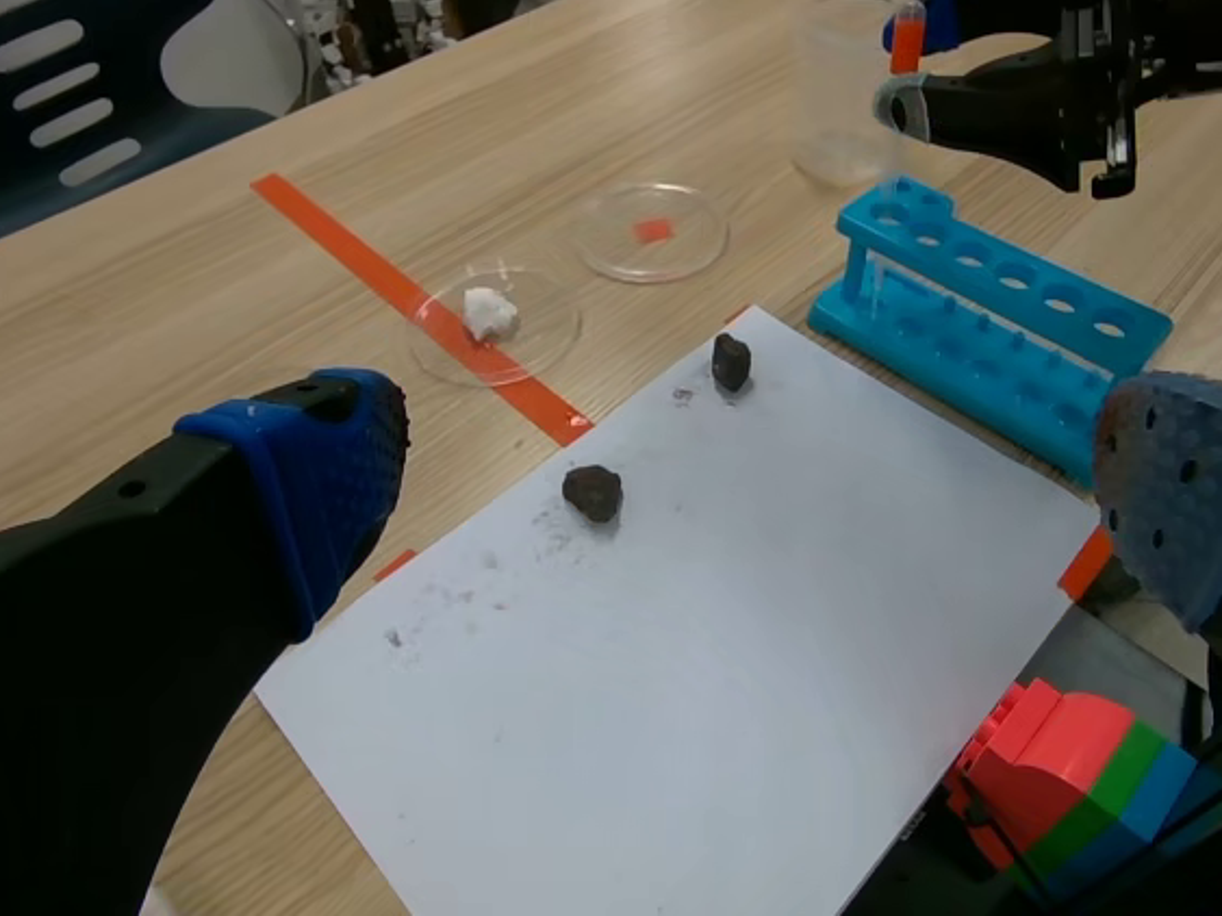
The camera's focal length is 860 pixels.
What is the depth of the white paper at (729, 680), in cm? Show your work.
Actual size ≈ 21.3 cm
Opposite edges: (560, 452), (871, 872)
Size in pixels = √((871 − 560)² + (872 − 452)²) = 523 px
Depth = focal length × actual size ÷ size in pixels = 860 × 21.3 ÷ 523 = 35.0 cm
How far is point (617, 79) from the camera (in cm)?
64.0
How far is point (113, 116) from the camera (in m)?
1.089
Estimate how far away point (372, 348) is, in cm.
44.9
